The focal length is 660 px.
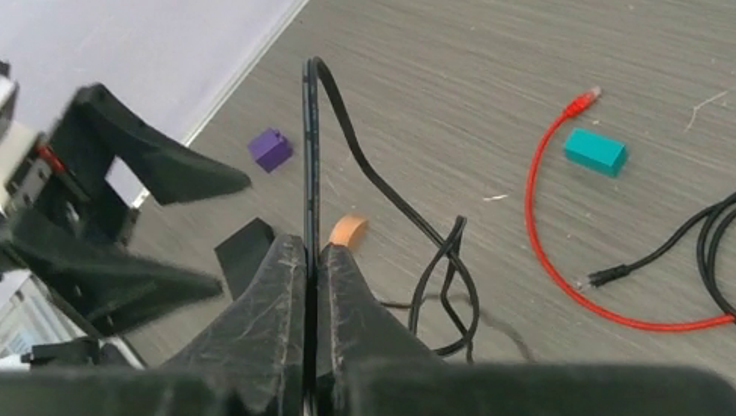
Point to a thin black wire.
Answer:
(310,120)

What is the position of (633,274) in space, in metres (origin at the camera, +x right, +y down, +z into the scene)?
(0.229, 0.056, 0.583)

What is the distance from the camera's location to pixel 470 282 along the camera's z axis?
0.638m

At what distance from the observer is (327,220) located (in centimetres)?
74.4

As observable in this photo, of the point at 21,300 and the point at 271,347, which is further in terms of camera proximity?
the point at 21,300

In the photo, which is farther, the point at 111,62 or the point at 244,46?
the point at 244,46

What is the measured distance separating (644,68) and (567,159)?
12.2 cm

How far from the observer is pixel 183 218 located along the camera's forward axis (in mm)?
839

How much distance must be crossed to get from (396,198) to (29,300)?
551 millimetres

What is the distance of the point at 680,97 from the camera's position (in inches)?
24.96

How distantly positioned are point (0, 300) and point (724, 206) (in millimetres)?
888

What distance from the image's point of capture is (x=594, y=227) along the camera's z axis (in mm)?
614

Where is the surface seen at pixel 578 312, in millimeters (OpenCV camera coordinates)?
(182, 90, 588)

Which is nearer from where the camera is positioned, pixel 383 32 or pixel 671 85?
pixel 671 85

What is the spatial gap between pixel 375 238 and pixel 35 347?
464 millimetres

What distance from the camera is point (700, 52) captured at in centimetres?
64.4

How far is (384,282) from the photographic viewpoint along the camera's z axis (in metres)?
0.679

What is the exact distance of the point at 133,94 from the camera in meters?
0.889
